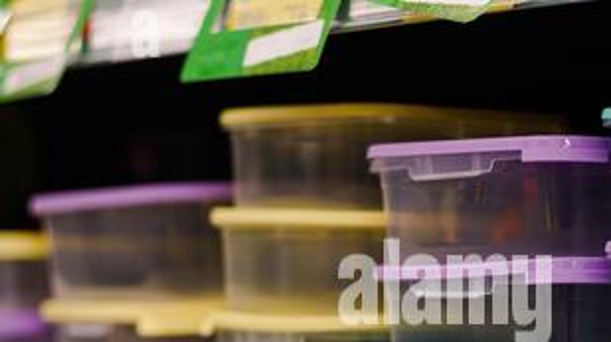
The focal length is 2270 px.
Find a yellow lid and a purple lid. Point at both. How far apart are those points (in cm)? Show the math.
Yellow lid: pixel (382, 115), depth: about 166.1 cm
Purple lid: pixel (505, 145), depth: about 151.2 cm
Offset in the image plane: about 9.2 cm
Depth offset = 166.1 - 151.2 = 14.9 cm
Distance = sqrt(offset in the image plane^2 + depth offset^2) = sqrt(9.2^2 + 14.9^2) = 17.5 cm
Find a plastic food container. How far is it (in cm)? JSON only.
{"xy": [341, 147], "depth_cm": 167.7}
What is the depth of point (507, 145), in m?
1.511
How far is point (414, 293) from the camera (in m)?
1.569
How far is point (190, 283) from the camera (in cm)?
185.0
